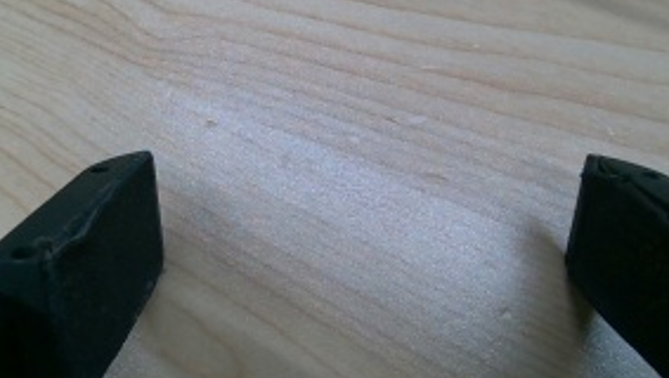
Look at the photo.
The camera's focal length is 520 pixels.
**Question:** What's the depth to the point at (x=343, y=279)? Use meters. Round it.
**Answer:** About 0.10 meters from the camera.

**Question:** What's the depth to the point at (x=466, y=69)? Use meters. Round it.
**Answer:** About 0.12 meters from the camera.

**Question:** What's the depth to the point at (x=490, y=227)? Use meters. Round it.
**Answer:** About 0.11 meters from the camera.

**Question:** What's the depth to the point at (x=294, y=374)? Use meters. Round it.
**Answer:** About 0.09 meters from the camera.

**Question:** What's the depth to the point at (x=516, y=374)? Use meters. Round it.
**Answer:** About 0.09 meters from the camera.

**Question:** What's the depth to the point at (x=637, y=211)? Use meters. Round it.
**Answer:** About 0.07 meters from the camera.

